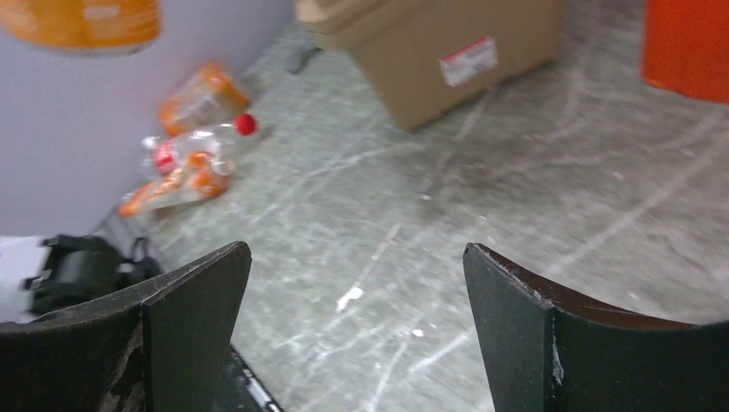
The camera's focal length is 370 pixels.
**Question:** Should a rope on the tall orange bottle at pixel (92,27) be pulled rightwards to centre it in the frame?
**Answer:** yes

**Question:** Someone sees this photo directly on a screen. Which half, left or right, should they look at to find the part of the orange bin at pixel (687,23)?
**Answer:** right

